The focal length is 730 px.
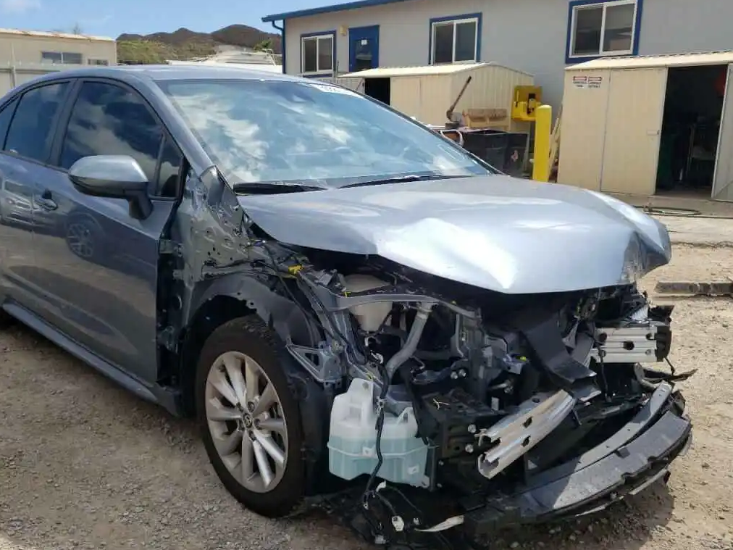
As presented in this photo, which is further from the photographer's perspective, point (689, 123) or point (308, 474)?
point (689, 123)

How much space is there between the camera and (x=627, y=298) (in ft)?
10.2

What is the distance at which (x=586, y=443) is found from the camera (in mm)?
2752

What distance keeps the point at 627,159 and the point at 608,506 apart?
11.3 m

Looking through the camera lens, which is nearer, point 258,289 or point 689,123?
point 258,289

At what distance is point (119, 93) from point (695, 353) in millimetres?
3761

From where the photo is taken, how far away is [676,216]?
1039cm

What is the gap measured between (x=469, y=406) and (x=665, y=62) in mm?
11591

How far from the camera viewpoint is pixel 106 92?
363 centimetres

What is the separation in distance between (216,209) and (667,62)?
448 inches

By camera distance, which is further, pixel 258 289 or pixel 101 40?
pixel 101 40

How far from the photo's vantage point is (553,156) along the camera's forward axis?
14.4 m

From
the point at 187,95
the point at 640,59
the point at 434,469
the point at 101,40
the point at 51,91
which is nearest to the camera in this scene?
the point at 434,469

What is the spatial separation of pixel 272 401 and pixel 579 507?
3.66 ft

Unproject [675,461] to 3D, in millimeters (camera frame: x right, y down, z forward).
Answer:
(1395, 846, 3389)

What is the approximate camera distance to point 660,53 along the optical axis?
1473 centimetres

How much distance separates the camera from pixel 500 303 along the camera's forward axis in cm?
263

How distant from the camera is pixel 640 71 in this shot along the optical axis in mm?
12376

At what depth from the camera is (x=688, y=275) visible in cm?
692

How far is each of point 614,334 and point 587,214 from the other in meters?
0.48

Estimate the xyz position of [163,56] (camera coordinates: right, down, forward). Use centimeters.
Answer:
(-1368, -1467, 4884)

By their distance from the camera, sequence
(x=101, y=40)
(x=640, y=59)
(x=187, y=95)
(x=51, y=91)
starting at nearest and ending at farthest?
1. (x=187, y=95)
2. (x=51, y=91)
3. (x=640, y=59)
4. (x=101, y=40)

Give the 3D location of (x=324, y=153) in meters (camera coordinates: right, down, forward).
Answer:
(-0.20, -0.56, 3.38)
